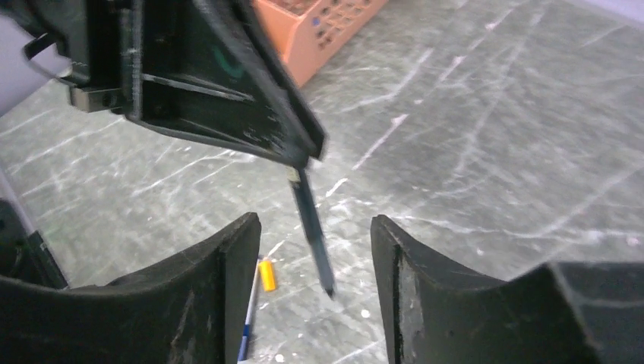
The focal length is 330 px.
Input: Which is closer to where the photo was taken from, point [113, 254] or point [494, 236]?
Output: Point [494, 236] is closer.
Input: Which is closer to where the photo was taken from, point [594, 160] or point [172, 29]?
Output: Point [172, 29] is closer.
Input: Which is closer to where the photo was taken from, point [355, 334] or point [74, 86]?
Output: Point [74, 86] is closer.
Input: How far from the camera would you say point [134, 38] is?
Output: It's 13.4 cm away.
